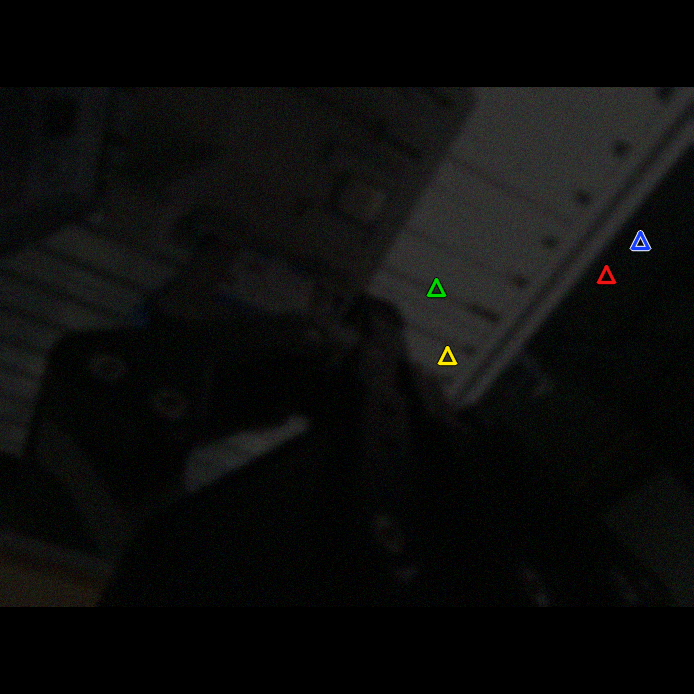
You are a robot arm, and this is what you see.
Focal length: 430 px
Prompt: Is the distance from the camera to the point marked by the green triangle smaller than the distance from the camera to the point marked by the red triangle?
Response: yep

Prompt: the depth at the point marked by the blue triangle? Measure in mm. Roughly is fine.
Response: 1152 millimeters

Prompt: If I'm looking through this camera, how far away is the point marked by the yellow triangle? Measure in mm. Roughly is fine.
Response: 420 millimeters

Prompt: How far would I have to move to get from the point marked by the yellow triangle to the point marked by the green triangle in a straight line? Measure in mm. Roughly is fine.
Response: 73 millimeters

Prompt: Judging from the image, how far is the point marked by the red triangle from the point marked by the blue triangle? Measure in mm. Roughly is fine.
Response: 117 millimeters

